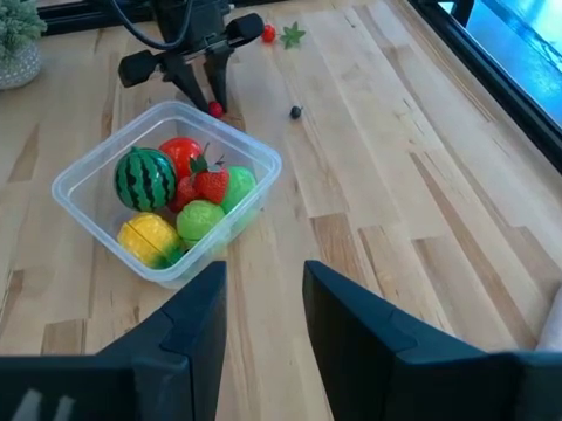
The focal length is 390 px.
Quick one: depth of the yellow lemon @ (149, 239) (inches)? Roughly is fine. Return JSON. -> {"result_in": 14}
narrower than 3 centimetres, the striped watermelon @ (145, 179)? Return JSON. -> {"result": false}
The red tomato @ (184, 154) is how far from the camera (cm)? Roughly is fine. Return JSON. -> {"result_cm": 40}
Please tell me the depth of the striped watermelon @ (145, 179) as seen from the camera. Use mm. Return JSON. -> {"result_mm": 369}
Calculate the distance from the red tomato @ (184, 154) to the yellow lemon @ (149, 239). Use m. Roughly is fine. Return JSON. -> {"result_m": 0.10}
